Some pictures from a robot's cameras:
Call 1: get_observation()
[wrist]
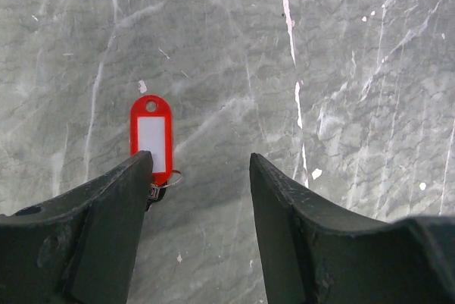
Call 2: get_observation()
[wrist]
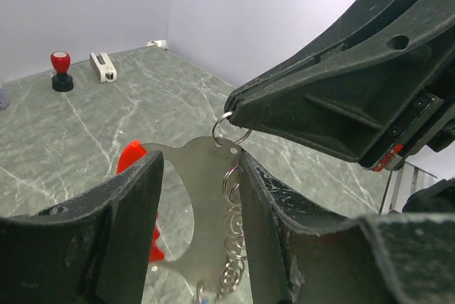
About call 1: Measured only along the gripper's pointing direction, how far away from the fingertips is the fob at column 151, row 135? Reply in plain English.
The fob at column 151, row 135: 1.4 cm.
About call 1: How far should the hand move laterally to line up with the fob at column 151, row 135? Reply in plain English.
Estimate: 3.4 cm to the left.
